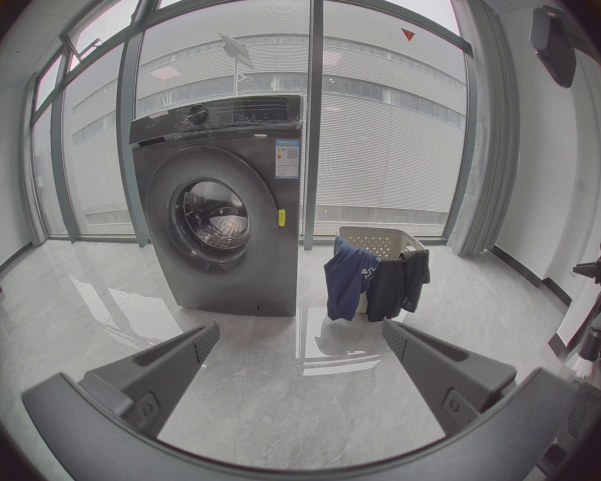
Order the washing machine at column 223, row 207 and pixel column 256, row 157 by distance to the camera: which is closest?
pixel column 256, row 157
Find the distance between the washing machine at column 223, row 207 and pixel column 309, row 350. In mm, please.
619
Judge whether pixel column 309, row 350 lies more than 1000 millimetres away from the camera. Write 1 for yes and 0 for no.
0
